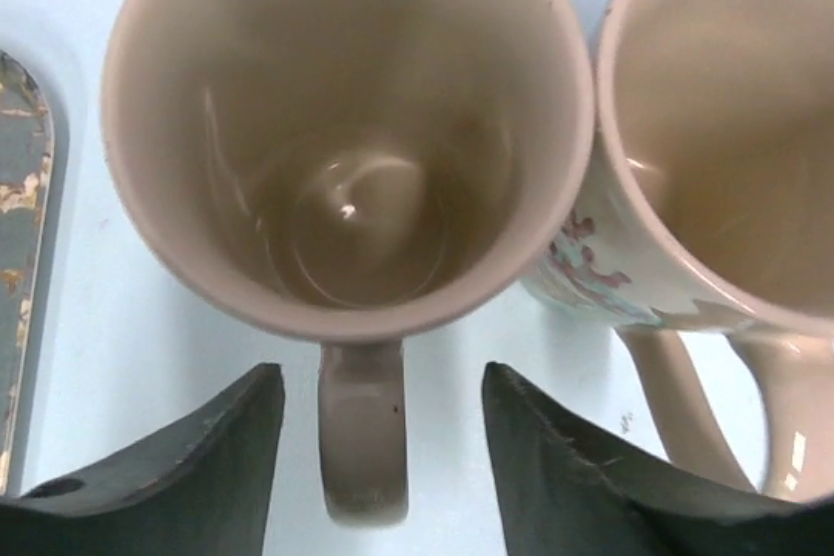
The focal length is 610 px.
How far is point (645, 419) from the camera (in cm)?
24.1
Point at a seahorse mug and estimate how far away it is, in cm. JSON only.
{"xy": [720, 219], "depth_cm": 20.0}
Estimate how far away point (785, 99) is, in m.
0.161
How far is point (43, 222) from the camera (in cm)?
24.7
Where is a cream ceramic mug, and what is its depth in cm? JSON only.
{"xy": [267, 57], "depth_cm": 14.1}
